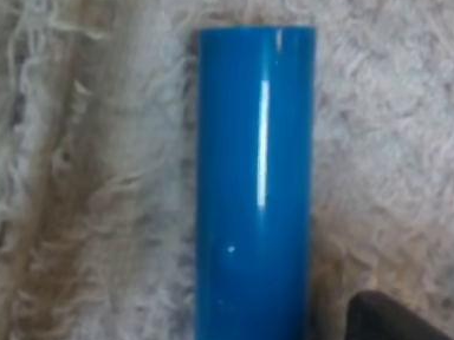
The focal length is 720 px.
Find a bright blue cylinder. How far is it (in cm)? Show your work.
Pixel: (255, 70)
Edges: (197, 213), (309, 215)
Size in pixels = √((309 - 197)² + (215 - 213)²) = 112 px
Actual size ≈ 1.7 cm
Distance = focal length × actual size / size in pixels = 720 × 1.7 / 112 = 10.9 cm
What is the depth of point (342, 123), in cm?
12.2
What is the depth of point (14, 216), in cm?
12.2
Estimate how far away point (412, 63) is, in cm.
12.0
